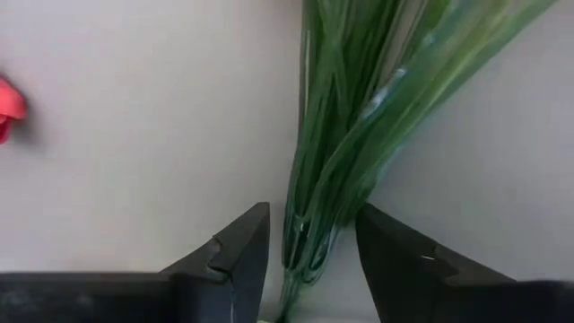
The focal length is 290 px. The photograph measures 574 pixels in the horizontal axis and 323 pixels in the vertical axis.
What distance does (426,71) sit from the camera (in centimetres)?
8.4

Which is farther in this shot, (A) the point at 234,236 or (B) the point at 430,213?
(B) the point at 430,213

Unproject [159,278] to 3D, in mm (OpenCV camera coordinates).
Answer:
(-16, 14, 35)

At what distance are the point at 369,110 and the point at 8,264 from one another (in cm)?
22.5

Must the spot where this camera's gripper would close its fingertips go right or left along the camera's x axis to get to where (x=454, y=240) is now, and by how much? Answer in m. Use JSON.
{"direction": "right", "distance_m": 0.051}

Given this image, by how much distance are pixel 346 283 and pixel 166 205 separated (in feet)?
0.285

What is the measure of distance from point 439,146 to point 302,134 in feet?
0.152

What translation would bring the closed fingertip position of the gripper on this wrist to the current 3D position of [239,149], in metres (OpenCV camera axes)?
(-0.030, -0.024, 0.006)

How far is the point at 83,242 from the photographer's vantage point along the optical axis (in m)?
0.153

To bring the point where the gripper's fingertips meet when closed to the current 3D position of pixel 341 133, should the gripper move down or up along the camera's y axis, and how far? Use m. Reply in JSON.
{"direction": "up", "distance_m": 0.028}

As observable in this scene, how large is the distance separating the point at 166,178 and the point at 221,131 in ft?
0.120

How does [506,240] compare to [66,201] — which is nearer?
[506,240]

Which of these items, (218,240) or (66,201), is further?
(66,201)

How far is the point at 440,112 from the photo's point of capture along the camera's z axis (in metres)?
0.094

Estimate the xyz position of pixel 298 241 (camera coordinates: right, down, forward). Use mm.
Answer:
(4, 30, 111)

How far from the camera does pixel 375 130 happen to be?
0.091m

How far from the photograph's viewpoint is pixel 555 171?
3.62 inches

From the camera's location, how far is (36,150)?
0.141 metres

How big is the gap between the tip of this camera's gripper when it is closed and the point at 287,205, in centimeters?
1.2

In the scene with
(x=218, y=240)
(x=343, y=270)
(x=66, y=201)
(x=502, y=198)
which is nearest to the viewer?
(x=218, y=240)

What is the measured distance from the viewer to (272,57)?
101 millimetres

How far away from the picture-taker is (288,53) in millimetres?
100

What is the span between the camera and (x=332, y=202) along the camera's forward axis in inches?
4.05

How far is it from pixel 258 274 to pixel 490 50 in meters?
0.092

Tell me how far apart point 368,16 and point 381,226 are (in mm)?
62

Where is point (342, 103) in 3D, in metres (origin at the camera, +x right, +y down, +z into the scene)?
(0.017, -0.019, 0.092)

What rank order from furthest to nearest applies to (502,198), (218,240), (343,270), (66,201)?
(66,201), (343,270), (502,198), (218,240)
